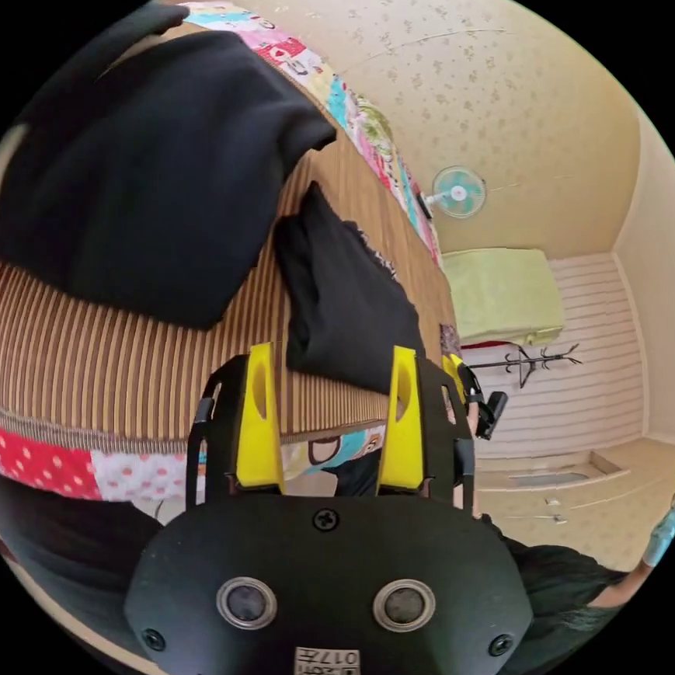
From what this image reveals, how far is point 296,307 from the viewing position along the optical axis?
0.849ft

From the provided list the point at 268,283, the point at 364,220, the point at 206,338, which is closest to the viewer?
the point at 206,338

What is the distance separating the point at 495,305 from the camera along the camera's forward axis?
1827 mm

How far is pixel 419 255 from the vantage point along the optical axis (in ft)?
2.959

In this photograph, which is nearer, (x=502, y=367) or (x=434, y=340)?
(x=434, y=340)

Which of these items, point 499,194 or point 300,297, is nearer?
point 300,297

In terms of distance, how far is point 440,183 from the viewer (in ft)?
3.872

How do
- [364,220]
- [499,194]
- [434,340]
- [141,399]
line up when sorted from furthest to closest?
[499,194] > [434,340] > [364,220] > [141,399]

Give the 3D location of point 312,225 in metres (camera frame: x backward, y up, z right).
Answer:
(-0.277, 0.152, -0.033)

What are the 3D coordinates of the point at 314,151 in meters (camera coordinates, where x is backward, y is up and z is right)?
(-0.386, 0.416, -0.049)

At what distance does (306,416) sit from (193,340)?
0.156 meters

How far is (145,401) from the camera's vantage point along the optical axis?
12.3 centimetres

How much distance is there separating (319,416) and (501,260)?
98.74 inches

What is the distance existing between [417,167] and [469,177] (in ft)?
1.295

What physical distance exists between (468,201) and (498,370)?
176.0 cm

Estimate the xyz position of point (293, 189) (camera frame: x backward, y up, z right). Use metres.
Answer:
(-0.309, 0.241, -0.071)

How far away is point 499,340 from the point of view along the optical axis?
1932mm

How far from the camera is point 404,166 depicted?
47.03 inches

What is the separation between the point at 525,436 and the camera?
1.718 metres

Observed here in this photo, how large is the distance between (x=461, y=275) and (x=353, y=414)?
2267 millimetres

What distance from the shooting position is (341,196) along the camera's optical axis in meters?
0.437

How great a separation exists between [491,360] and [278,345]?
8.258ft

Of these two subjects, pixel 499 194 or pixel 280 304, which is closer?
pixel 280 304
